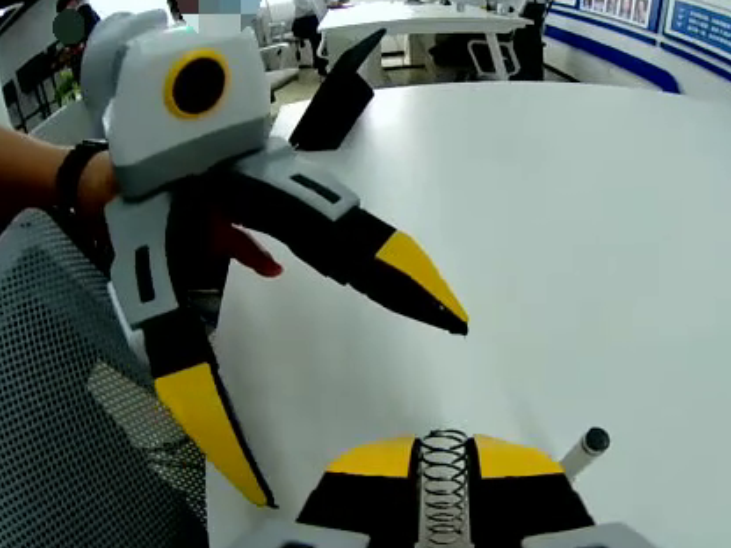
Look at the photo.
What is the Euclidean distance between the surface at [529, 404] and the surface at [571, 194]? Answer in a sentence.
The surface at [571, 194] lies at a distance from the surface at [529, 404] of about 23.4 centimetres.

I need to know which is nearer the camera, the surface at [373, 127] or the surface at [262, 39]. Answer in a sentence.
The nearer to the camera, of the surface at [373, 127] and the surface at [262, 39], is the surface at [373, 127].

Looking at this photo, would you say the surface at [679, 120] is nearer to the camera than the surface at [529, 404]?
No.

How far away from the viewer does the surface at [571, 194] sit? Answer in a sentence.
From the viewpoint of this photo, the surface at [571, 194] is 31.9 centimetres away.

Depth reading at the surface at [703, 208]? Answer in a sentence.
The camera sees the surface at [703, 208] at a depth of 27.9 centimetres.

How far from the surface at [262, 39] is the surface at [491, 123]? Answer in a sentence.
The surface at [491, 123] and the surface at [262, 39] sit about 376.7 centimetres from each other.

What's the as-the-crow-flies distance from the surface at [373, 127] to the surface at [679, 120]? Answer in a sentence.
The distance of the surface at [373, 127] from the surface at [679, 120] is about 57.4 centimetres.

